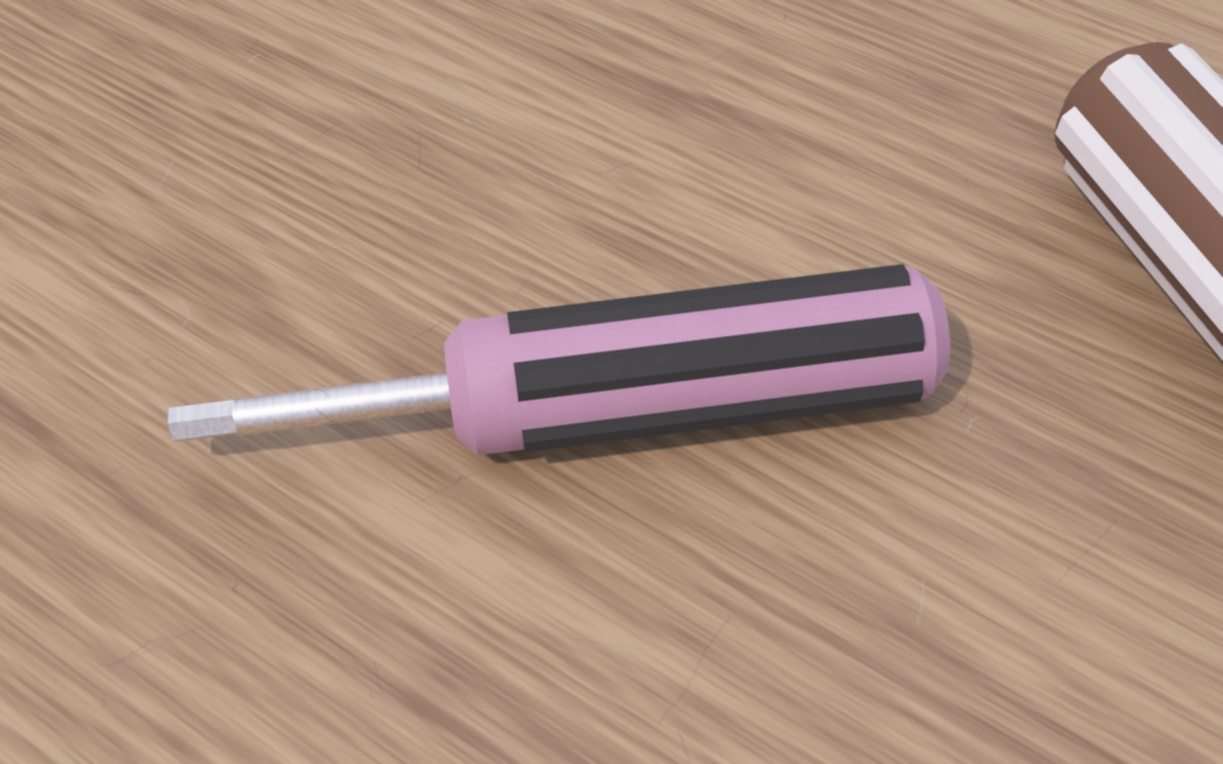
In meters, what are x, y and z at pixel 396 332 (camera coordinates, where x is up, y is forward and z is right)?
(0.008, 0.258, -0.036)

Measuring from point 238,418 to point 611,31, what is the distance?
11.7 cm

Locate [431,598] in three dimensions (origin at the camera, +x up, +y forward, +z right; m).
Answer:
(-0.032, 0.227, -0.026)

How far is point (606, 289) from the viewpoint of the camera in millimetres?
263

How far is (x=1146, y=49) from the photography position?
0.26m

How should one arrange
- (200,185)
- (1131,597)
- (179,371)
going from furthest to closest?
(200,185), (179,371), (1131,597)

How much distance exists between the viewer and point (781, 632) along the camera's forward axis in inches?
8.76

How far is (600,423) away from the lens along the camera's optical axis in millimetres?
231

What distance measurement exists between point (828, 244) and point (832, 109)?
34 millimetres

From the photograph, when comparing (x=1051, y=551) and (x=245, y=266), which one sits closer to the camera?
(x=1051, y=551)

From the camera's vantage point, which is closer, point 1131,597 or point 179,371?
point 1131,597

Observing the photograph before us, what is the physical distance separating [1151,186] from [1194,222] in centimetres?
1.0

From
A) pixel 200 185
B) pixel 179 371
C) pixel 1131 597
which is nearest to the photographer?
pixel 1131 597

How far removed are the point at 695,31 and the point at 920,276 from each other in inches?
3.58

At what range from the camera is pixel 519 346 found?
0.23 meters

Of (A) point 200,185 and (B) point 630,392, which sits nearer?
(B) point 630,392

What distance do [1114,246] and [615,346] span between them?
0.10 m

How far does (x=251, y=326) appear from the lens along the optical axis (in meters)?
0.26

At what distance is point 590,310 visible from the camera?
9.10 inches

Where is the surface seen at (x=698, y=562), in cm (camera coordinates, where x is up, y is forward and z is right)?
(-2.7, 23.0, 1.3)

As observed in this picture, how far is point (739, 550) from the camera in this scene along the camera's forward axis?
23.1cm

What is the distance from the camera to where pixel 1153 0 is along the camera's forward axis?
30.5 centimetres

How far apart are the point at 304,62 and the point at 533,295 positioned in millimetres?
76
